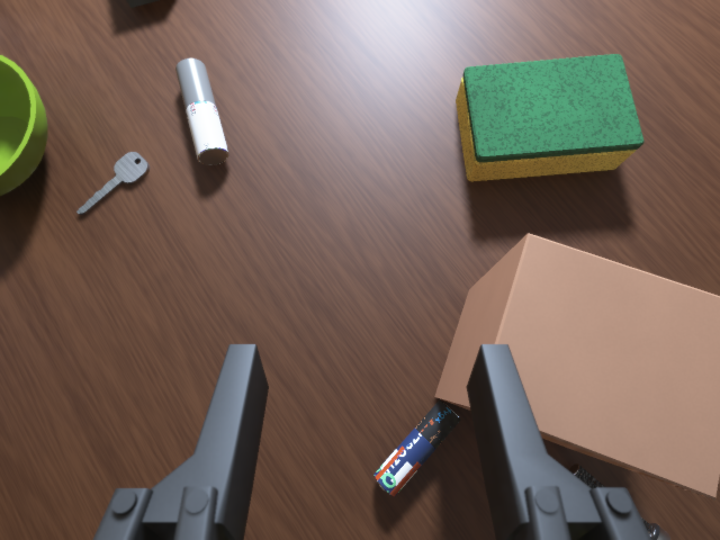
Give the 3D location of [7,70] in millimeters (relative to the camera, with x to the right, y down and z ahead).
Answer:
(-209, -118, 260)

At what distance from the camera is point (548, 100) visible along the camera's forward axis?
241 mm

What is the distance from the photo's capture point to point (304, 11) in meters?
0.298

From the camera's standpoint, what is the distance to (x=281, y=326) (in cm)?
24.6

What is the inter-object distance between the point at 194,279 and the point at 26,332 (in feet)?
0.324

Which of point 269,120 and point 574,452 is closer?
point 574,452

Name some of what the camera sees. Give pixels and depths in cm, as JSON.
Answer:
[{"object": "box", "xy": [602, 359], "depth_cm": 14.0}, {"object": "key", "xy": [123, 174], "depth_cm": 26.9}, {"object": "battery", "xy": [416, 448], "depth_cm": 21.5}, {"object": "sponge", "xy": [547, 117], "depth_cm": 23.9}]

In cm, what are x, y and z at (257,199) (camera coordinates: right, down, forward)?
(-6.2, -4.2, 26.5)

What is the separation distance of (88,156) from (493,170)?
0.248 m

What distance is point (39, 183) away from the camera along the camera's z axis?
10.75 inches

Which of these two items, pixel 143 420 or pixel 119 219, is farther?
pixel 119 219

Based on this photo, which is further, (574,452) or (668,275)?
(668,275)

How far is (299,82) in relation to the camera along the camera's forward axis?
284mm

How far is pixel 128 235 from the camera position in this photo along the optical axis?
26.3 centimetres

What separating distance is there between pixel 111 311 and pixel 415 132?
209mm

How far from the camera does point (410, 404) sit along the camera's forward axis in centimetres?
23.4

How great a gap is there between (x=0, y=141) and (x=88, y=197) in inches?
2.76

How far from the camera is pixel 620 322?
143 millimetres
